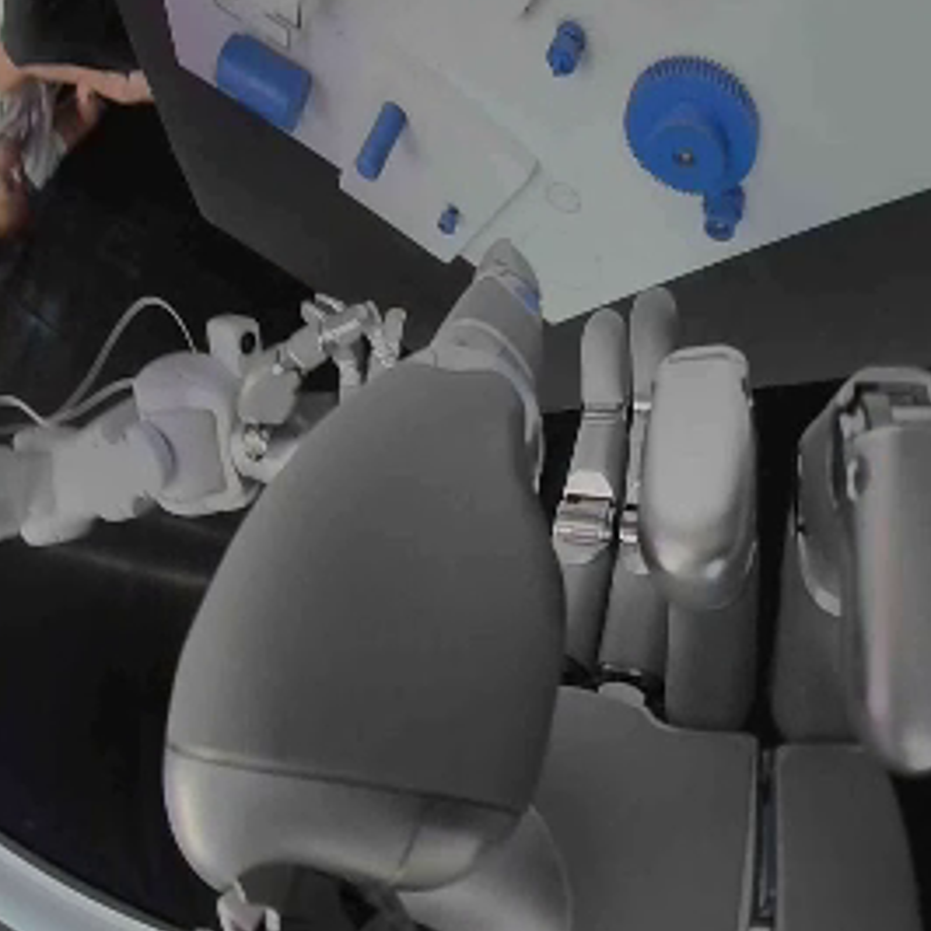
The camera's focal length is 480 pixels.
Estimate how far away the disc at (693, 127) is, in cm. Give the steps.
True size ≈ 4.7 cm
Edge pixels: (693, 61), (693, 190)
Size in the image = 190 - 61 = 129 px
Depth = focal length · true size / size in the image = 480 · 4.7 / 129 = 17.5 cm
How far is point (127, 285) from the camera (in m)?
1.092
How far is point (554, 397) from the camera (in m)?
0.533
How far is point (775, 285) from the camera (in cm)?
25.8
